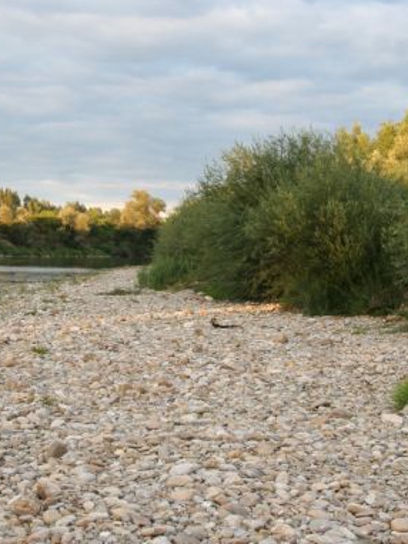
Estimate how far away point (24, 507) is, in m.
6.066
